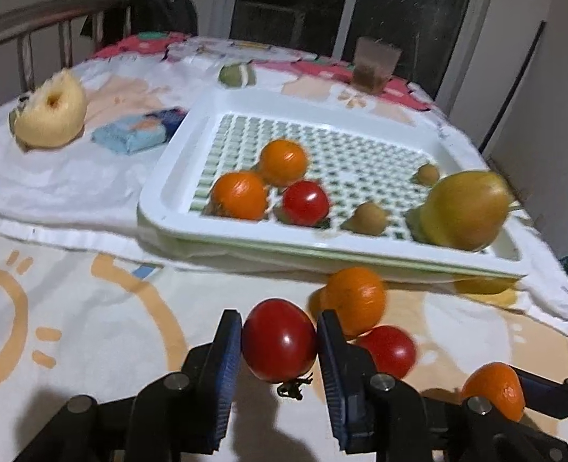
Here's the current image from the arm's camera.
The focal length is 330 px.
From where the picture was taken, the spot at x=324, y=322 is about 110 millimeters away.
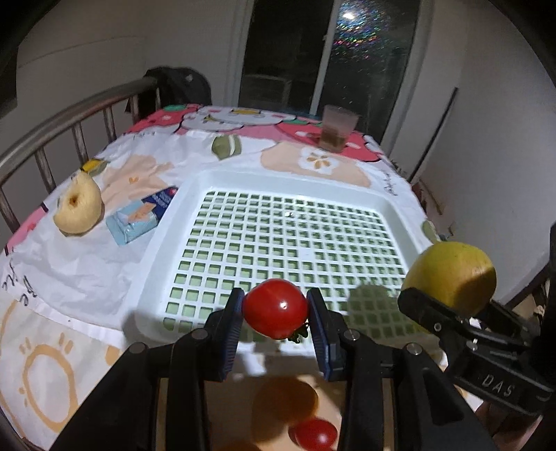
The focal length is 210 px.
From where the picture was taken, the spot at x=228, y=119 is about 572 millimeters away.
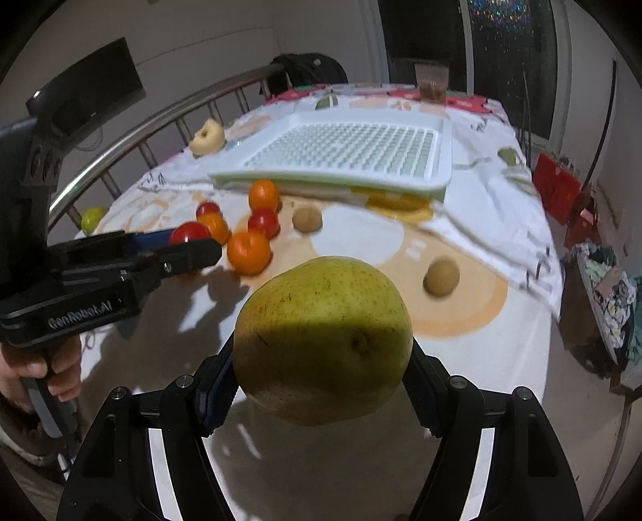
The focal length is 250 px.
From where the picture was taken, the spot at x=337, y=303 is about 77 millimeters away.
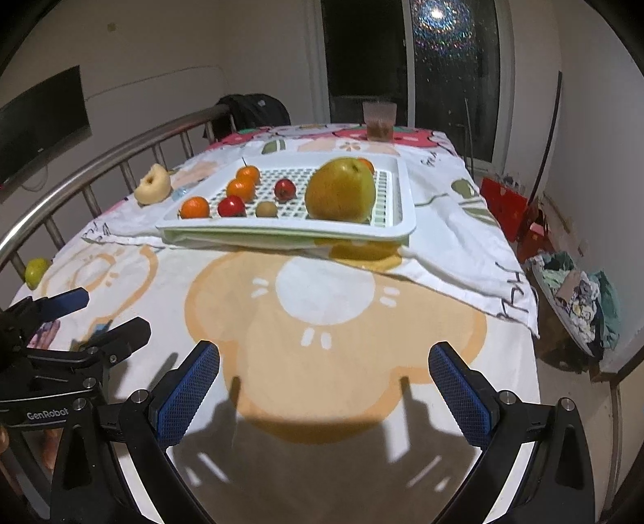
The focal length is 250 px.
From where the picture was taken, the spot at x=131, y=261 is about 272 millimeters away.
